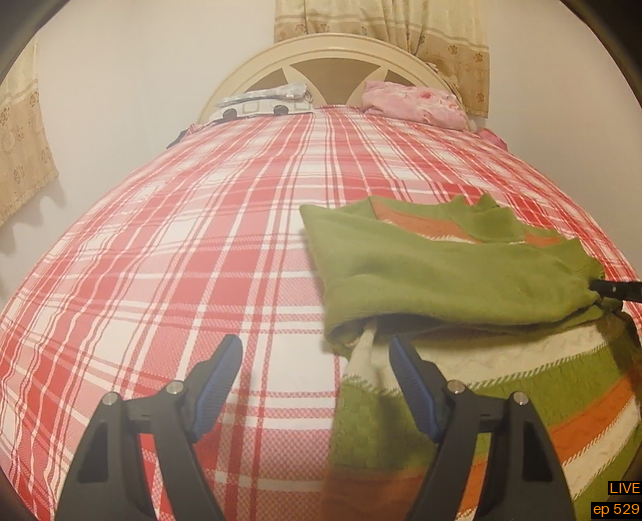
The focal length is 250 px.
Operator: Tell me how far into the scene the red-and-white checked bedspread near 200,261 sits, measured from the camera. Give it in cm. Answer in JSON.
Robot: {"value_cm": 22.8}
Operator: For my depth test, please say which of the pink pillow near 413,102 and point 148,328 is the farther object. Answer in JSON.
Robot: {"value": "pink pillow near 413,102"}
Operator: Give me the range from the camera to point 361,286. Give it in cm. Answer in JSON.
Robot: {"value_cm": 15.1}
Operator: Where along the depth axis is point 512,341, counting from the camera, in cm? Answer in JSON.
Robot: {"value_cm": 13.7}
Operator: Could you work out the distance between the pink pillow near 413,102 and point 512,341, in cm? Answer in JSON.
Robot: {"value_cm": 127.7}
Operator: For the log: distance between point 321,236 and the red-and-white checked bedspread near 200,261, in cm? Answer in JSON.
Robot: {"value_cm": 12.5}
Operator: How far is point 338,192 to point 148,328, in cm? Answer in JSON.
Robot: {"value_cm": 27.5}
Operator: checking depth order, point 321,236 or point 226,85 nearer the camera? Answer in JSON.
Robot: {"value": "point 321,236"}
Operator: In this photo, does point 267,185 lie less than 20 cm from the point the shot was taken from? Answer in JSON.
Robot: {"value": false}
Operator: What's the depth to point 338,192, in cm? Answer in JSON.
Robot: {"value_cm": 31.6}
